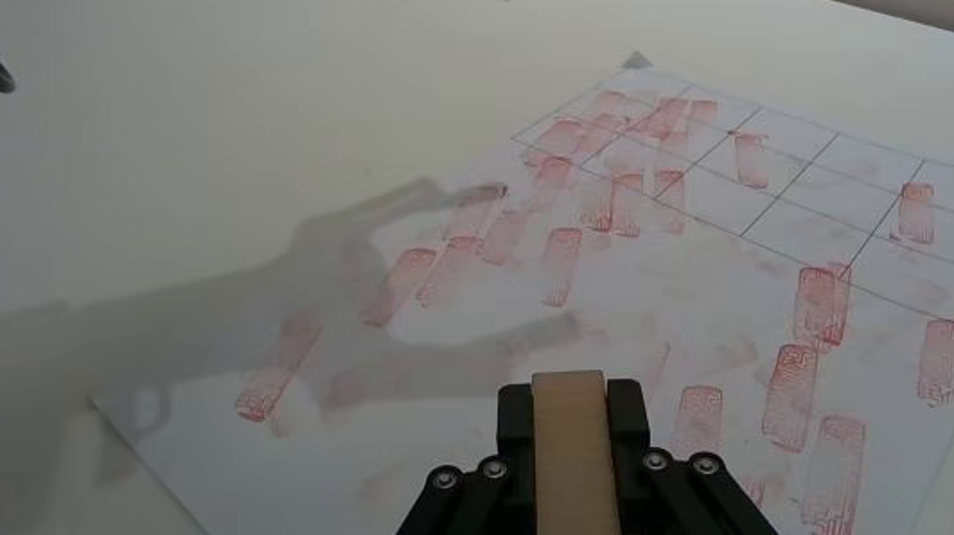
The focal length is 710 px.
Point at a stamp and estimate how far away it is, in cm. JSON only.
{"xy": [838, 453], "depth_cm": 19.5}
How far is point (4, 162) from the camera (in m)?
0.318
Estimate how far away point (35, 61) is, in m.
0.404
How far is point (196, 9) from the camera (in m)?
0.458
